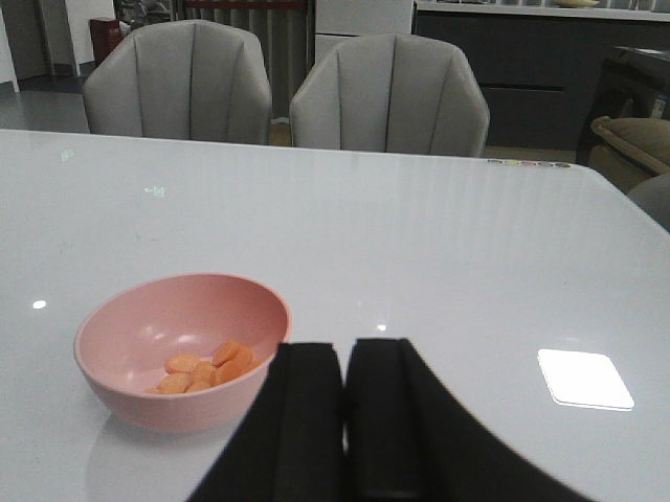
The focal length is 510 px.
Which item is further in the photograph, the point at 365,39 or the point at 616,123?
the point at 616,123

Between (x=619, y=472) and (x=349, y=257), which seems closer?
(x=619, y=472)

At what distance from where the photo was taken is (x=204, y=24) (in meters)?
1.39

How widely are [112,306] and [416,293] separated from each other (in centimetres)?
26.8

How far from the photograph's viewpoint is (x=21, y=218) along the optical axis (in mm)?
614

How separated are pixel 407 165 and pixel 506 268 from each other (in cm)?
34.2

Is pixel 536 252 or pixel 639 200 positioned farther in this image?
pixel 639 200

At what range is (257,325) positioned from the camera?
386 millimetres

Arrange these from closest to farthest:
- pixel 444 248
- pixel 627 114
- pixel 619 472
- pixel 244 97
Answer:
pixel 619 472, pixel 444 248, pixel 244 97, pixel 627 114

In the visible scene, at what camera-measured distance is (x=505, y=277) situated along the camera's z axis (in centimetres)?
52.6

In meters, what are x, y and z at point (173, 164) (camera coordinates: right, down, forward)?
(-0.248, -0.116, 0.808)

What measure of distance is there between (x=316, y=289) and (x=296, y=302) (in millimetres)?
30

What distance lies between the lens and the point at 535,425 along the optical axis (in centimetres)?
34.8

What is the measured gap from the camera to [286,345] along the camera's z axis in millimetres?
117

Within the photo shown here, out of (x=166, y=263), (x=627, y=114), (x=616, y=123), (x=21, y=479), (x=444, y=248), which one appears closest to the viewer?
(x=21, y=479)

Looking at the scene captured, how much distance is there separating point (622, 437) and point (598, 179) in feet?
1.87

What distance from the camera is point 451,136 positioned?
1255 mm

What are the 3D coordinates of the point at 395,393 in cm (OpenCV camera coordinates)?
(1.2, 3.0, 9.9)

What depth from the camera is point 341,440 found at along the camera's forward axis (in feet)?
0.29

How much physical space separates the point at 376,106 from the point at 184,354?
106.0 cm

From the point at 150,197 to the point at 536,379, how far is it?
518 mm

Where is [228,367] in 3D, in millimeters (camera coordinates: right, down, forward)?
(-72, 90, 362)

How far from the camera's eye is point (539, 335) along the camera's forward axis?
439 mm
